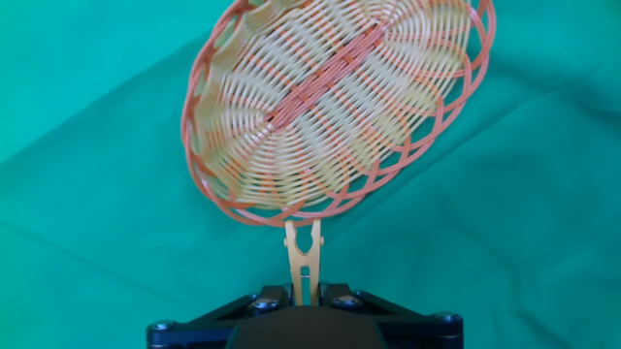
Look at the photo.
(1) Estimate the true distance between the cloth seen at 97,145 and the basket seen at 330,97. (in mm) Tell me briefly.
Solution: approx 149 mm
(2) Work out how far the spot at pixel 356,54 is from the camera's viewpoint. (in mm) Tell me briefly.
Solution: Close to 294 mm.
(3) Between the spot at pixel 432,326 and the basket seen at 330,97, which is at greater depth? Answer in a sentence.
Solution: It's the basket seen at 330,97.
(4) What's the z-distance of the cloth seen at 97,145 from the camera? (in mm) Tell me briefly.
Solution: Roughly 266 mm.
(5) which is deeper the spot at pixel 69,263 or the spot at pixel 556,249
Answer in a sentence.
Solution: The spot at pixel 556,249, it's more distant.
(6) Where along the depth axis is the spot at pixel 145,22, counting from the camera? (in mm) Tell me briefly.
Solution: 254 mm.
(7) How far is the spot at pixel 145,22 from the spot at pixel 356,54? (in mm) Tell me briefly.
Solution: Somewhere around 132 mm.
